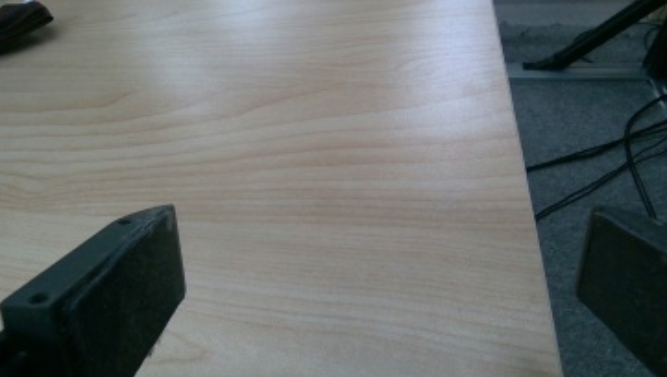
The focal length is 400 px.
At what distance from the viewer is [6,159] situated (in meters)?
0.203

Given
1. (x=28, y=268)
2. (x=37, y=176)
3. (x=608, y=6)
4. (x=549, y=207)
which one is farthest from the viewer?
(x=608, y=6)

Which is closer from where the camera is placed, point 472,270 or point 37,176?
point 472,270

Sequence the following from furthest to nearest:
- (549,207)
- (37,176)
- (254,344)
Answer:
(549,207) > (37,176) > (254,344)

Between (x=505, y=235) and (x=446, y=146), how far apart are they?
0.156ft

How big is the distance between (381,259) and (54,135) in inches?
7.27

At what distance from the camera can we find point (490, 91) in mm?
187

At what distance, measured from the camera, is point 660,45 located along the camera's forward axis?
112.3 cm

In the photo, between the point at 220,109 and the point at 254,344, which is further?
the point at 220,109

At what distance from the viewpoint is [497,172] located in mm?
154

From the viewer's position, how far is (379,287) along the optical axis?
0.424 ft

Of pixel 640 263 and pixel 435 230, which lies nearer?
pixel 640 263

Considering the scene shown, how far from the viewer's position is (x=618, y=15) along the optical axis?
111.2cm

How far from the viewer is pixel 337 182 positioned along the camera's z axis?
16.2 centimetres

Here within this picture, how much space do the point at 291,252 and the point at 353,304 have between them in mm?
30

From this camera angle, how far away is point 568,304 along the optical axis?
2.601ft

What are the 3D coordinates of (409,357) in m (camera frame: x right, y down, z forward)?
(0.022, 0.049, 0.114)

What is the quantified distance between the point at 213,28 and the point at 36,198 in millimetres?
149

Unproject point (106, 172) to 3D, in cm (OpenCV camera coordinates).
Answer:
(-10.3, -0.7, 18.6)

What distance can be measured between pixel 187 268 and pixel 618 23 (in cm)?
138.4

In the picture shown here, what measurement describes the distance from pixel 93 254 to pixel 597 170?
1.158m

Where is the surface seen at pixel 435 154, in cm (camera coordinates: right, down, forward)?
(4.2, -1.4, 16.5)

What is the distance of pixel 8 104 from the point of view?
0.238m
